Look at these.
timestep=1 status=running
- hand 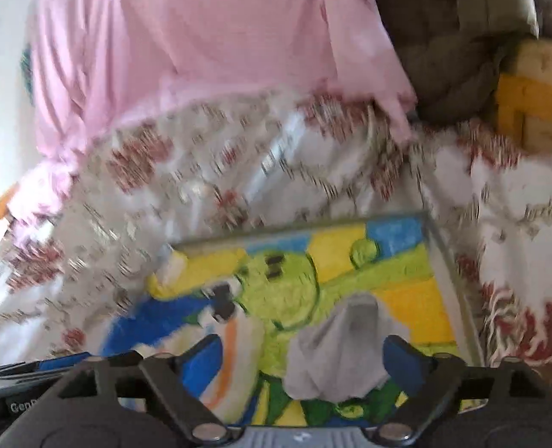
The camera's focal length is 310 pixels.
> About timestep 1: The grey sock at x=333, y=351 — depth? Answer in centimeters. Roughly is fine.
22 cm
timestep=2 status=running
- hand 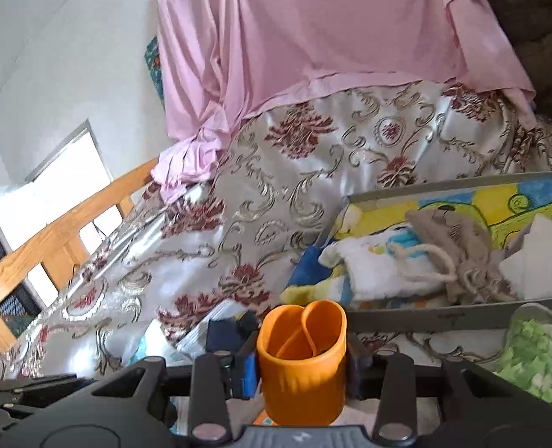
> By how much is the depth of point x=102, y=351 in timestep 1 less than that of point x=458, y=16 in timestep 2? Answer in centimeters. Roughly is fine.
21 cm
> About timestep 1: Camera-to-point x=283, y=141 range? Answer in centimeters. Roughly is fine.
47 cm
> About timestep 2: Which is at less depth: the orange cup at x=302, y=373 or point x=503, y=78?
the orange cup at x=302, y=373
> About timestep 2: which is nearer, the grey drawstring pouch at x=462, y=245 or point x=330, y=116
the grey drawstring pouch at x=462, y=245
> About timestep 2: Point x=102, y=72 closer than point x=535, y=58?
no
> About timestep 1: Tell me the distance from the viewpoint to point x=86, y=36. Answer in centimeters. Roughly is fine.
74 cm
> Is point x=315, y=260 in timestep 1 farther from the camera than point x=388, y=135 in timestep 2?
no
